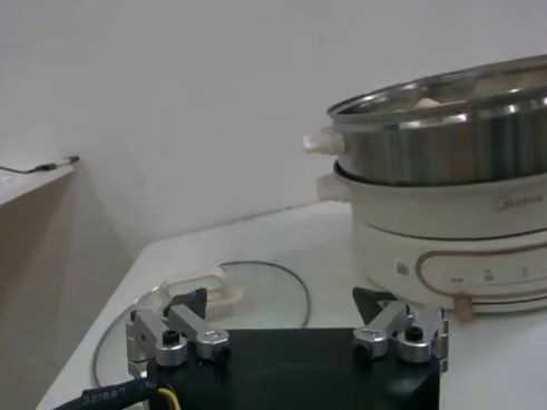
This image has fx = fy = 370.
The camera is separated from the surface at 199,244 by 0.735 metres.
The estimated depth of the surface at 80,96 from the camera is 0.727 metres.
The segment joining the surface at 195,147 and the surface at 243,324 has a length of 0.432 metres.
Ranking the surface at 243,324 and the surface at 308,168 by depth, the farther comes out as the surface at 308,168.
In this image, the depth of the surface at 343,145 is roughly 0.410 metres.
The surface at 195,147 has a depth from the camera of 0.767 metres.
